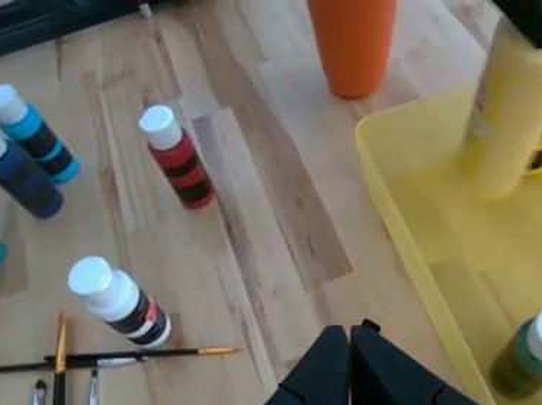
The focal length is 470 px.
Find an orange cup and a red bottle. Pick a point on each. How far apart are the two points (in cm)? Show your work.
Orange cup: at (352, 22), depth ~ 38.5 cm
Red bottle: at (172, 147), depth ~ 36.8 cm
Gap in the image plane ~ 17.8 cm
Depth gap = 38.5 - 36.8 = 1.7 cm
Straight-line distance = sqrt(gap in the image plane**2 + depth gap**2) = sqrt(17.8**2 + 1.7**2) = 17.9 cm
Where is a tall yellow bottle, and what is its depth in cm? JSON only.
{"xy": [526, 77], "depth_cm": 25.1}
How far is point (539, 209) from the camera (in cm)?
39.1
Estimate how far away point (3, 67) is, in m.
0.574
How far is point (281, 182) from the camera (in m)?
0.437
